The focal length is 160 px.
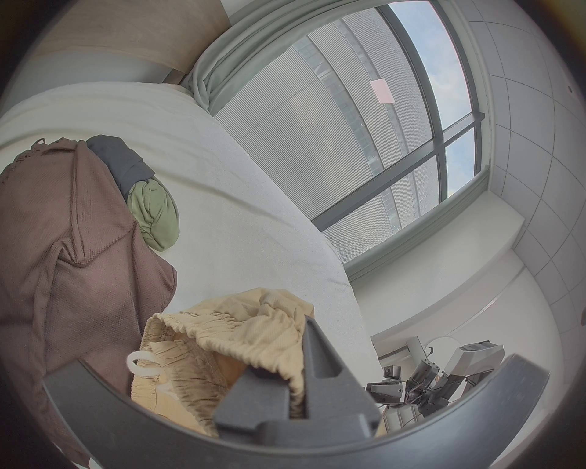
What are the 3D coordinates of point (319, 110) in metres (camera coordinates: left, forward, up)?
(-0.192, 0.951, 0.891)

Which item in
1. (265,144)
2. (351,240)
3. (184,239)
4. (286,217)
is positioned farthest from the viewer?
(351,240)

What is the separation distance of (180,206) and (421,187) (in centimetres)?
204.5

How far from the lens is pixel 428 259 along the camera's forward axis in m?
1.624

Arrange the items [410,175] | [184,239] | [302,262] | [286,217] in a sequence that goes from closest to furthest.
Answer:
[184,239], [302,262], [286,217], [410,175]

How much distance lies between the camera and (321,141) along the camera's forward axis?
1117 mm

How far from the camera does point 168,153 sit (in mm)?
330

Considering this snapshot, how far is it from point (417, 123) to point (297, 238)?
156.5cm

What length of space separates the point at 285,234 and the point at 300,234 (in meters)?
0.206

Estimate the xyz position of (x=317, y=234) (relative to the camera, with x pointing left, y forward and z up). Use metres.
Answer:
(-0.216, 1.350, -0.004)

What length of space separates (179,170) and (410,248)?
2.347m

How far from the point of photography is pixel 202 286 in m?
0.256

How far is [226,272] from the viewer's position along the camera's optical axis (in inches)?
12.70

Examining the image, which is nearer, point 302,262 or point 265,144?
point 302,262

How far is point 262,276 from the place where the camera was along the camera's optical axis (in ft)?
1.384

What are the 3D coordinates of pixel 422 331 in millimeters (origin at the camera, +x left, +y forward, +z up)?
(-1770, 1565, -1324)

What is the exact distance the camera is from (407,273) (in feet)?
5.642

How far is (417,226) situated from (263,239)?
1.901m

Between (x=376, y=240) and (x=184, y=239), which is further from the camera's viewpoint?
(x=376, y=240)

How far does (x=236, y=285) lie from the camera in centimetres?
32.8

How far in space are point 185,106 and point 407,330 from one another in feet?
9.993

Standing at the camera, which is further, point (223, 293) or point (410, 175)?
point (410, 175)

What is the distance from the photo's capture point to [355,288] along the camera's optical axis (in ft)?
6.663
